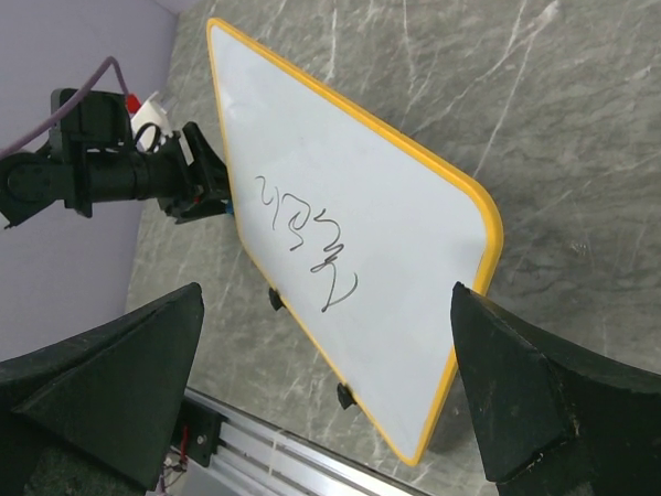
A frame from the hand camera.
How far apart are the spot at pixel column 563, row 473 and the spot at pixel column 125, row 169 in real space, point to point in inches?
Approximately 19.7 inches
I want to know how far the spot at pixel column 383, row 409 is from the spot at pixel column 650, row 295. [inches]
Approximately 8.6 inches
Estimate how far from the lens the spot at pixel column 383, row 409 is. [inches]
Approximately 14.5 inches
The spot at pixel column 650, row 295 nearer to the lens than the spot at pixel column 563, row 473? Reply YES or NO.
NO
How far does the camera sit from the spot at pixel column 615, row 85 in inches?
Approximately 13.0 inches
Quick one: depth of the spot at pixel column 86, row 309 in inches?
Approximately 32.2 inches
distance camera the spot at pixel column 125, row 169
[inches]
Approximately 18.8 inches
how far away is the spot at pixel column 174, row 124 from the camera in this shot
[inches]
Approximately 32.5 inches
